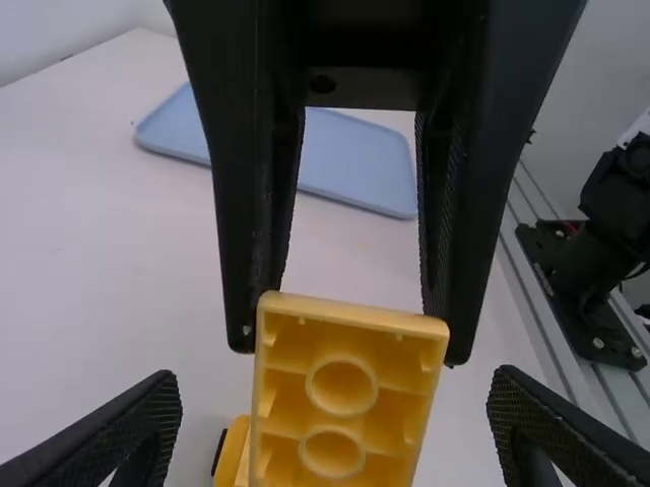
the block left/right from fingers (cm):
right: 0.1
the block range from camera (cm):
7.2
